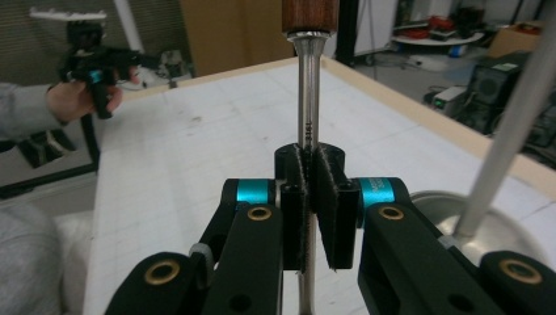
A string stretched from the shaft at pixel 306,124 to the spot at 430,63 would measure 2.8 m.
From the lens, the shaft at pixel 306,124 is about 0.1 m away.
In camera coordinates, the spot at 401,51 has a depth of 2.7 m.
